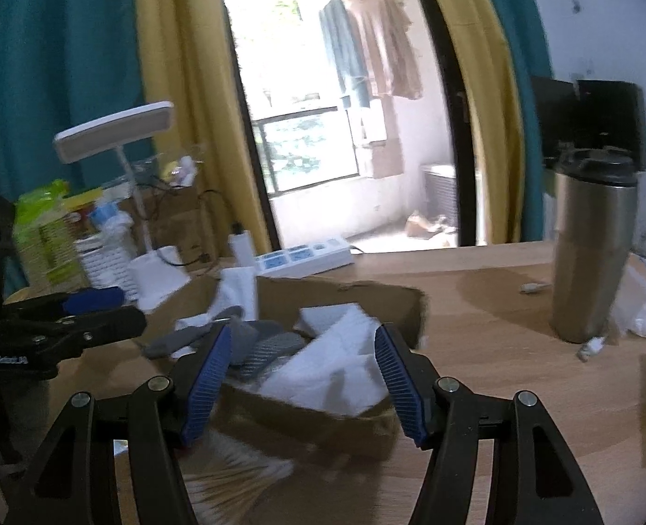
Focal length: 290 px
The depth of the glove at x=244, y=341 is 20.4 cm.
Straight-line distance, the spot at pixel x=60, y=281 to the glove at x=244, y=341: 44.9 cm.
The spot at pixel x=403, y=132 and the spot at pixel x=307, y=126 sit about 82.9 cm from each other.
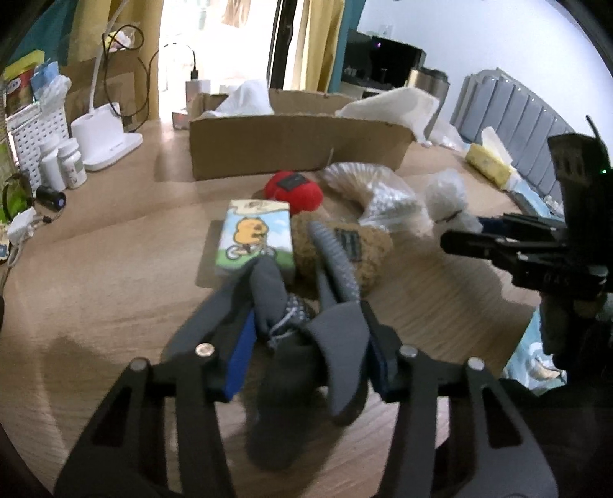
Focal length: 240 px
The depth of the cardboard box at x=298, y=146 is 22.2 cm.
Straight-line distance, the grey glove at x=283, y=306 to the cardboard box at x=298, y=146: 17.0 cm.
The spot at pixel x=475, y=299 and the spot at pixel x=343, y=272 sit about 14.5 cm from each other.
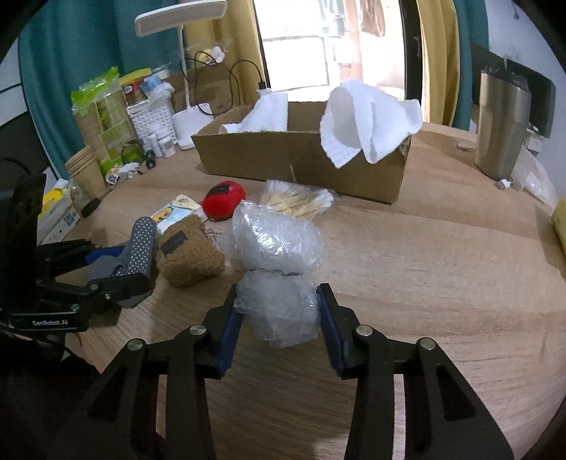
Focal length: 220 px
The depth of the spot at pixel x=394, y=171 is 16.8 cm.
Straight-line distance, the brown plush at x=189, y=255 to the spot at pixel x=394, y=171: 18.5 cm.
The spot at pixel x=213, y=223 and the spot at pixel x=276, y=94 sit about 21.4 cm from each other.
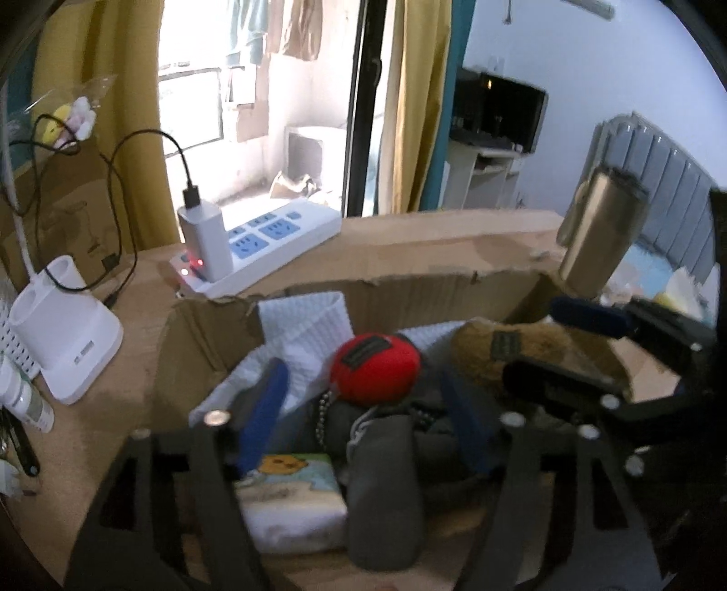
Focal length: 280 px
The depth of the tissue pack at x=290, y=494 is 7.6 cm.
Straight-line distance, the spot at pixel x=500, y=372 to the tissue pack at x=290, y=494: 10.9 cm.
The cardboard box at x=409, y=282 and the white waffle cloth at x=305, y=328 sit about 6.5 cm from each other.
